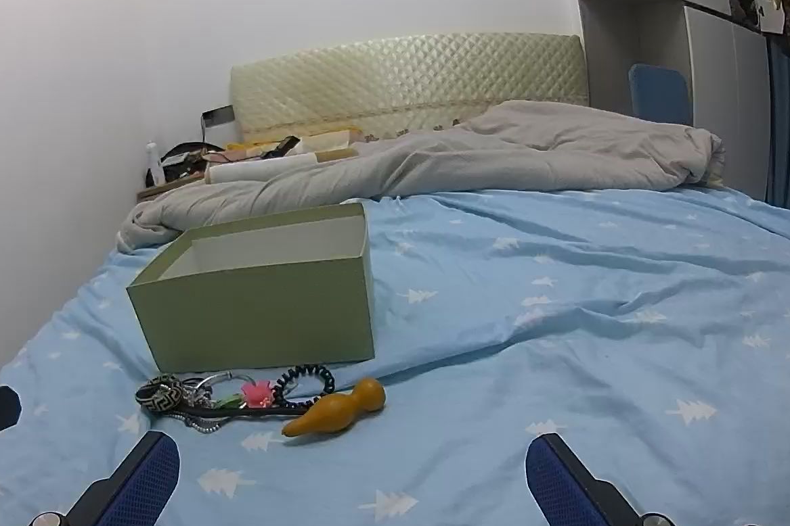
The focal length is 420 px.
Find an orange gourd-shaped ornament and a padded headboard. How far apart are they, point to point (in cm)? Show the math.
Orange gourd-shaped ornament: pixel (335, 412), depth ≈ 30.8 cm
Padded headboard: pixel (387, 88), depth ≈ 169.5 cm
Difference across the image ≈ 112.5 cm
Depth difference = 169.5 − 30.8 = 138.7 cm
Total distance = √(difference across the image² + depth difference²) = √(112.5² + 138.7²) = 178.6 cm
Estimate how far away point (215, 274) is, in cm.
36.6
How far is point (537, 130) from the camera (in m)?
1.087
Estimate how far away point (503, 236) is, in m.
0.611
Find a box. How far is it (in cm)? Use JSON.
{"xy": [271, 289], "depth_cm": 36.8}
